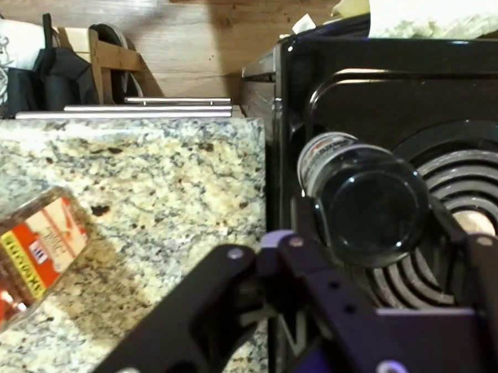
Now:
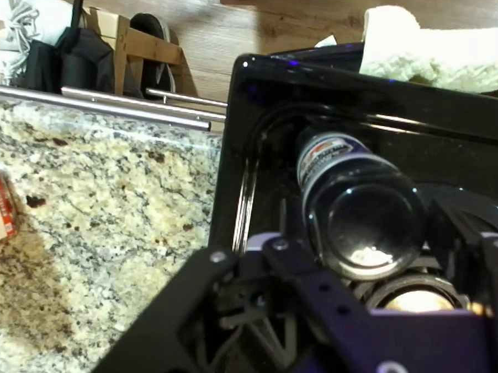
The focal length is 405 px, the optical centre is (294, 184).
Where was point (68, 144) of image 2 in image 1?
[123, 150]
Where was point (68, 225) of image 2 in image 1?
[134, 226]
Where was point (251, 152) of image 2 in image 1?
[307, 122]
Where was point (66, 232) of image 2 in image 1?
[133, 233]
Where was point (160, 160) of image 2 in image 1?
[210, 149]
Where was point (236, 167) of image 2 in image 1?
[294, 138]
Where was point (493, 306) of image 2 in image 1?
on the gripper
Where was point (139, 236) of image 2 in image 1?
[201, 222]
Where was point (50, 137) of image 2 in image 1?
[105, 147]
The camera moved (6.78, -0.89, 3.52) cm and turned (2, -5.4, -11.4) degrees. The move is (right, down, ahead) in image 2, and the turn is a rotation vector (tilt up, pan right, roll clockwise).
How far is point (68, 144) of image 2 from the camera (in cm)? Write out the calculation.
Same point in image 1: (123, 150)
Lens distortion: small
With the camera's turn undone = (123, 150) rotated by (-2, 5.4, 11.4) degrees = (175, 137)
Parallax in x = 175 - 68 = 107 px
Pixels from centre = 175 - 294 = -119 px
Depth = (focal length * move right - pixels from centre * move ahead) / parallax = (405 * 6.78 - (-119) * 3.52) / 107 = (2745.9 - (-418.88)) / 107 = 3164.78 / 107 = 29.6 cm
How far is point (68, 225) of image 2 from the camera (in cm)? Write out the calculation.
Same point in image 1: (134, 226)
Lens distortion: small
With the camera's turn undone = (134, 226) rotated by (-2, 5.4, 11.4) degrees = (170, 211)
Parallax in x = 170 - 68 = 102 px
Pixels from centre = 170 - 294 = -124 px
Depth = (focal length * move right - pixels from centre * move ahead) / parallax = (405 * 6.78 - (-124) * 3.52) / 102 = (2745.9 - (-436.48)) / 102 = 3182.38 / 102 = 31.2 cm
